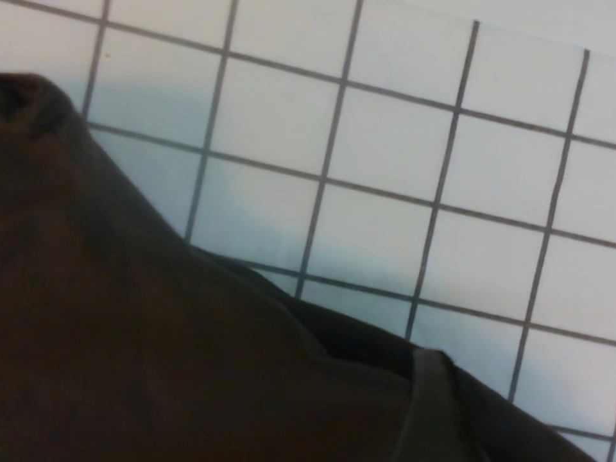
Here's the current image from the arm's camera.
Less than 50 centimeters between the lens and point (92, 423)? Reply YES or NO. YES
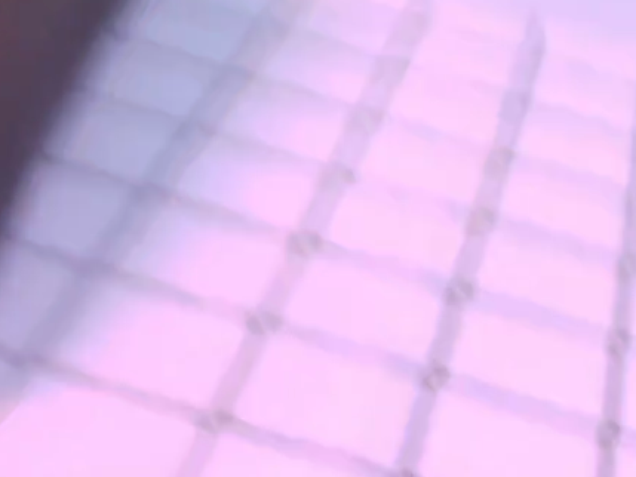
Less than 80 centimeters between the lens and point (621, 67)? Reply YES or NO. YES
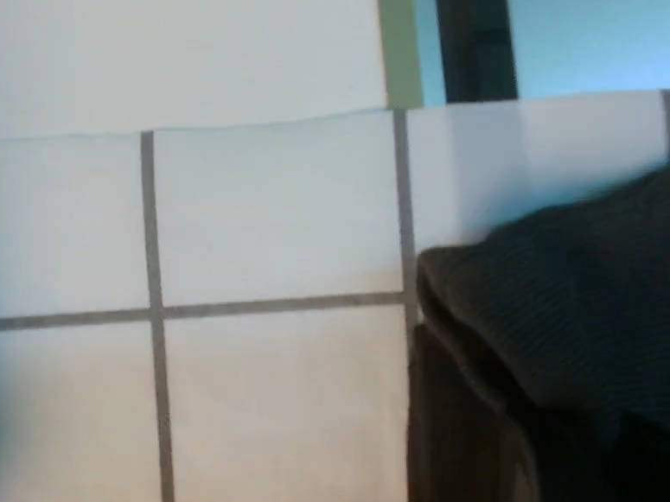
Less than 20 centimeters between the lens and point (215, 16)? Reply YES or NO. YES
